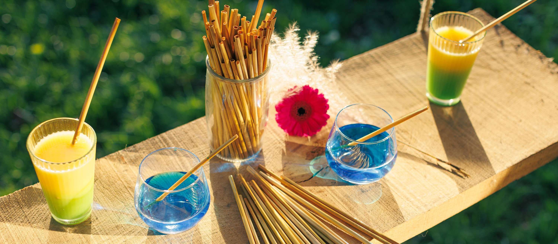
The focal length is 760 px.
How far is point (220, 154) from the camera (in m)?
0.960
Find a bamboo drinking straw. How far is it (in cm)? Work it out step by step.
Pixel: (95, 80)
Endpoints: (72, 144), (117, 18)
Size in the image = √((117 − 72)² + (144 − 18)²) = 134 px
Actual size ≈ 13.9 cm
Distance from the camera = focal length × actual size ÷ size in the image = 760 × 13.9 ÷ 134 = 78.8 cm
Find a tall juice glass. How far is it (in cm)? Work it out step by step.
Pixel: (65, 167)
Endpoints: (56, 119), (75, 224)
Size in the image = √((75 − 56)² + (224 − 119)²) = 107 px
Actual size ≈ 11.6 cm
Distance from the camera = focal length × actual size ÷ size in the image = 760 × 11.6 ÷ 107 = 82.4 cm
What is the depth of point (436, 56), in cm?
102.6
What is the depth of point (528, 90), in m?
1.078
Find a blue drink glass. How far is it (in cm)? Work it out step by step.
Pixel: (177, 199)
Endpoints: (166, 148), (175, 232)
Size in the image = √((175 − 166)² + (232 − 148)²) = 84 px
Actual size ≈ 9.5 cm
Distance from the camera = focal length × actual size ÷ size in the image = 760 × 9.5 ÷ 84 = 86.0 cm
